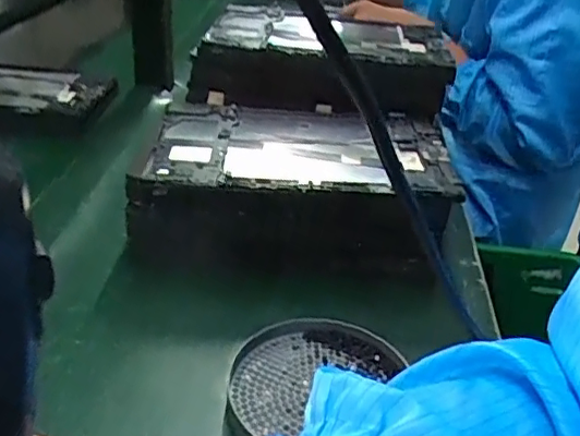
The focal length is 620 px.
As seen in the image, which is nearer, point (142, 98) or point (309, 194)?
point (309, 194)

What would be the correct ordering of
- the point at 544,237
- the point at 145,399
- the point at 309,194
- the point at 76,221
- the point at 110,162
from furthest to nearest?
the point at 544,237 → the point at 110,162 → the point at 76,221 → the point at 309,194 → the point at 145,399

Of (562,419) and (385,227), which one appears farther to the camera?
(385,227)

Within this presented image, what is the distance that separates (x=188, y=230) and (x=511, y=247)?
434 millimetres

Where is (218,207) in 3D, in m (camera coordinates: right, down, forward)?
(-0.052, -0.008, 0.455)

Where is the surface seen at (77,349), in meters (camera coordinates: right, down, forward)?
(-0.139, 0.086, 0.407)

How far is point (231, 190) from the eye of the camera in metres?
0.448

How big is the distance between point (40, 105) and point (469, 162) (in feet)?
1.762

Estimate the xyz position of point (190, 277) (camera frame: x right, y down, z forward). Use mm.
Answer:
(-76, 45, 472)

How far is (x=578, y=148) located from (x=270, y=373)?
1.904 feet

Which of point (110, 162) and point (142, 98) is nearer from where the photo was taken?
point (110, 162)

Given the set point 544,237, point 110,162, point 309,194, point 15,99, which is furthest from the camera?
point 544,237

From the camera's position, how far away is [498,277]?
757 mm

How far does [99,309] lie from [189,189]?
4.12 inches

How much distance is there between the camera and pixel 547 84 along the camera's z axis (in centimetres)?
72.7

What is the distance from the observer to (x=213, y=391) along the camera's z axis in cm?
37.8

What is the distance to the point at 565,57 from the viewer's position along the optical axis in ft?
2.291

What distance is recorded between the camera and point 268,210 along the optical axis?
1.492 ft

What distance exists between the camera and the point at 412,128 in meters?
0.517

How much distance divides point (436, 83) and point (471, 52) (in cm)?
25.2

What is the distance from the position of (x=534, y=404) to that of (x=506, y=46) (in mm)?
545

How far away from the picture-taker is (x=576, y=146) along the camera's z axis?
2.583ft

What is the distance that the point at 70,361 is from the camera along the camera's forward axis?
397 mm
